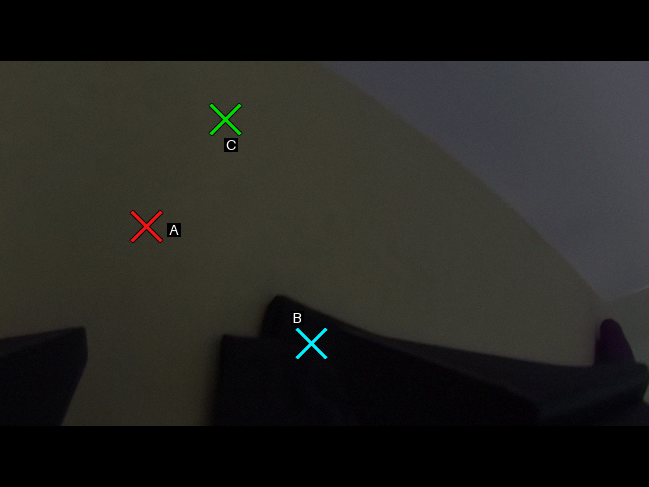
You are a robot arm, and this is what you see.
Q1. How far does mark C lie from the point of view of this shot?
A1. 0.230 m

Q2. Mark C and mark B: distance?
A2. 0.133 m

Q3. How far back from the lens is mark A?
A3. 0.179 m

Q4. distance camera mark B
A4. 0.198 m

